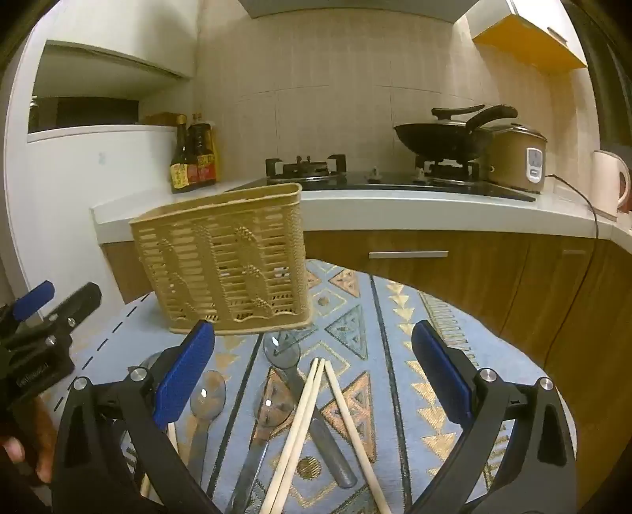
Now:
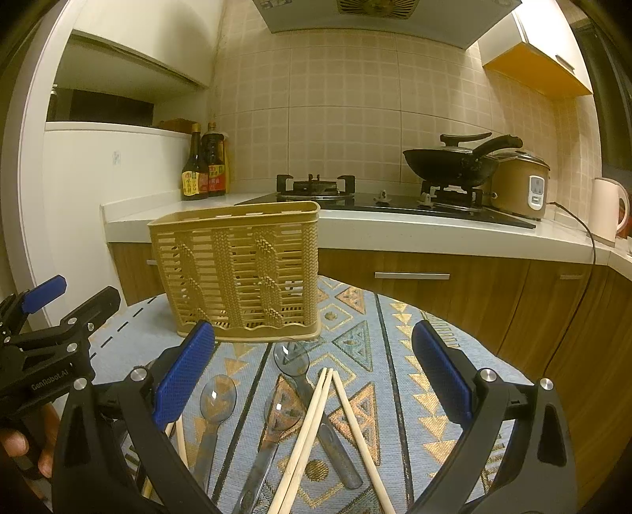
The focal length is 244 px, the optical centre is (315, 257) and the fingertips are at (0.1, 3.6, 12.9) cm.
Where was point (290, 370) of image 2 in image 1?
[280, 362]
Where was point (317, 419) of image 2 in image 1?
[309, 414]
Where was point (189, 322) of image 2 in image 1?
[180, 317]
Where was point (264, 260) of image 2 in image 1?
[246, 248]
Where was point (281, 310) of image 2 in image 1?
[270, 299]
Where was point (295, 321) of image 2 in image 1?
[286, 309]
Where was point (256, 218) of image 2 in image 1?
[237, 205]
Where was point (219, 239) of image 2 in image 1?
[198, 230]
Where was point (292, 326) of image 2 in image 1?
[282, 315]
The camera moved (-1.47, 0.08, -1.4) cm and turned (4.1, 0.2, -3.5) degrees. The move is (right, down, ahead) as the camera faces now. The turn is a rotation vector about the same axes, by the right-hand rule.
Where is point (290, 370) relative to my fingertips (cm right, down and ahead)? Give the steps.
In image 1: (280, 362)
Lens distortion: small
Without the rotation = (280, 362) rotated by (-4.1, -0.2, 3.5) degrees = (271, 381)
Disparity in x = 271 - 290 = -19 px
Pixels from centre = 271 - 315 = -44 px
Depth = (focal length * move right - pixels from centre * move ahead) / disparity = (244 * (-1.47) - (-44) * (-1.4)) / (-19) = (-358.68 - 61.6) / (-19) = -420.28 / (-19) = 22.1 cm
Right of the camera ≈ -2.5 cm
Down from the camera ≈ 11.1 cm
Offset = (right, down, depth) - fingertips = (-2.5, 11.1, 22.1) - (0.1, 3.6, 12.9) = (-2.6, 7.5, 9.2) cm
Is that point where the fingertips would close? no
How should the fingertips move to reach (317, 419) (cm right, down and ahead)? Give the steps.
In image 1: (309, 414)
Lens distortion: too large to triangulate
Depth ≈ 15.8 cm
Right of the camera ≈ 0.2 cm
Down from the camera ≈ 12.5 cm
Offset = (right, down, depth) - fingertips = (0.2, 12.5, 15.8) - (0.1, 3.6, 12.9) = (0.1, 8.9, 2.9) cm
Is that point where the fingertips would close? no
